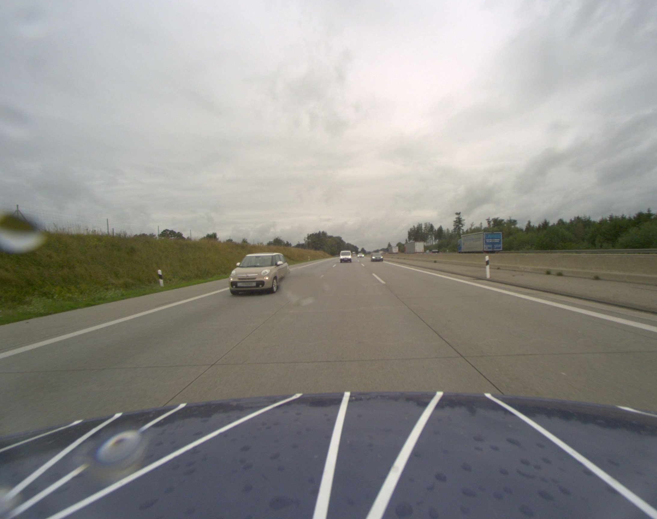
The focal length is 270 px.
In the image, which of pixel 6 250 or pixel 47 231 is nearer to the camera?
pixel 6 250

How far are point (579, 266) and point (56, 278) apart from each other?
72.7 ft

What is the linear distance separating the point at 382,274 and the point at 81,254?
17.5 meters

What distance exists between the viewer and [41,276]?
1315cm

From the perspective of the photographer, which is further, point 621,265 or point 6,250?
point 6,250

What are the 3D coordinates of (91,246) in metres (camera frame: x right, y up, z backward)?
(-13.95, 0.79, -17.34)

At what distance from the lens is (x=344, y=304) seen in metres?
8.66

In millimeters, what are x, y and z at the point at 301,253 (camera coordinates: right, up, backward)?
(-7255, 1642, -79498)

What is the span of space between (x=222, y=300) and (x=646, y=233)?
61.1m

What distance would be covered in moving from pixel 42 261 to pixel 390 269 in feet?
68.3

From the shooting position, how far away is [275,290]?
11.2 m

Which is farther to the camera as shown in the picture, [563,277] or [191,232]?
[191,232]

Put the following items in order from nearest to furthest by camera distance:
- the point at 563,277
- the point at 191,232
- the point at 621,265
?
1. the point at 621,265
2. the point at 563,277
3. the point at 191,232

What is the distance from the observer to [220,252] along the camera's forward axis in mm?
32634

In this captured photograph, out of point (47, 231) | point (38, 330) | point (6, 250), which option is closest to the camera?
point (38, 330)

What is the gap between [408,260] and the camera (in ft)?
119

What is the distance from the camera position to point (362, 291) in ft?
36.5

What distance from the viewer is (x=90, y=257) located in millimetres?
16244

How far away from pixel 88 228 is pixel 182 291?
33.3 ft

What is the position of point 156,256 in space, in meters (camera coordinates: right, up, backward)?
(-12.72, 0.24, -21.52)

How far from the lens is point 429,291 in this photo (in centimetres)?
1061

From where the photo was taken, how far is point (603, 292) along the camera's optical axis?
7748 millimetres

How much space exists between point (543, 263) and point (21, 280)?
22.3 meters
